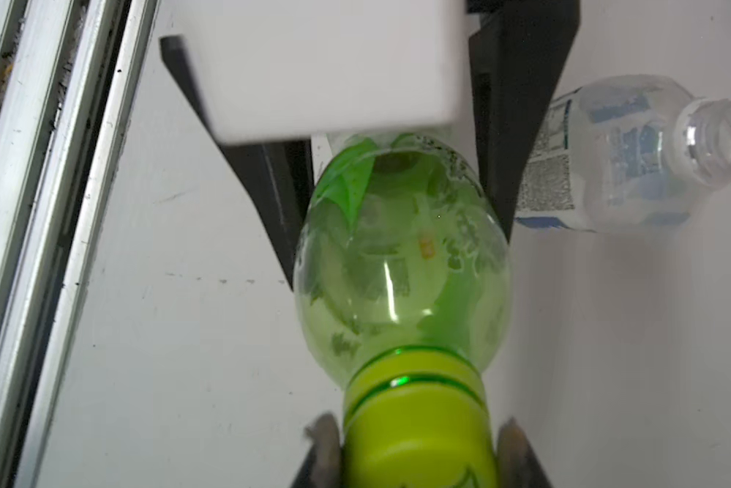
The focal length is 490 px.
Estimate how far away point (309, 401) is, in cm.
31.1
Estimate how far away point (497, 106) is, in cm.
13.0
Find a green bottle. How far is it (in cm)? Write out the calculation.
Position in the image: (403, 291)
Endpoints: (310, 349), (503, 338)
Span in pixels = √((503 - 310)² + (349 - 338)²) = 193 px
True span ≈ 4.4 cm
Distance from the camera = focal length × true span / span in pixels = 490 × 4.4 / 193 = 11.2 cm
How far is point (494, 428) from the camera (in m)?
0.338
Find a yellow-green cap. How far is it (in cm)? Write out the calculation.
Position in the image: (418, 444)
Endpoints: (344, 450), (492, 450)
Span in pixels = 492 - 344 = 148 px
True span ≈ 2.5 cm
Distance from the camera = focal length × true span / span in pixels = 490 × 2.5 / 148 = 8.3 cm
